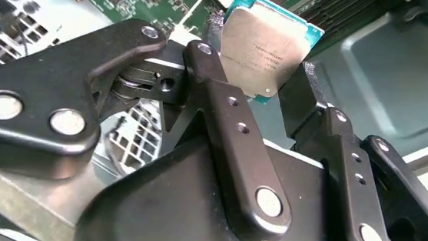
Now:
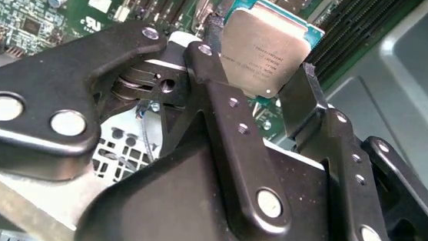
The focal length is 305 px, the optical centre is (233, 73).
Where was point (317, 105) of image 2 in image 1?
on the gripper
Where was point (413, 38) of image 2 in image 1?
[367, 42]
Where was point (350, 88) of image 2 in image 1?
hidden
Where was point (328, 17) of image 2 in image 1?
[311, 7]
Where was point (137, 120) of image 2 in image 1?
hidden
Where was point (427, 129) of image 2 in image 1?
[362, 100]
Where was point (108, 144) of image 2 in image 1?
hidden
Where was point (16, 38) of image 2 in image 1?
out of view
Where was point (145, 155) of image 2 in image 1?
hidden
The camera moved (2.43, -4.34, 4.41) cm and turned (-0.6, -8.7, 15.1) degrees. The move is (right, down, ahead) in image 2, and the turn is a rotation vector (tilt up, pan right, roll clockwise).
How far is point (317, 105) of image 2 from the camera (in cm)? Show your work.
Match in image 1: it moves with the camera, so can't triangulate
Depth by eye ≈ 12.4 cm
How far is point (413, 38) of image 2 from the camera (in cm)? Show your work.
Match in image 1: (367, 42)
Lens distortion: small
Without the rotation = (367, 42) rotated by (0.6, 8.7, -15.1) degrees = (412, -7)
Disparity in y = -7 − 38 = -45 px
Pixels from centre = -7 − 73 = -80 px
Depth = (focal length × move down − pixels from centre × move ahead) / disparity = (305 × (-4.34) − (-80) × 4.41) / (-45) = (-1323.7 − (-352.8)) / (-45) = -970.9 / (-45) = 21.6 cm
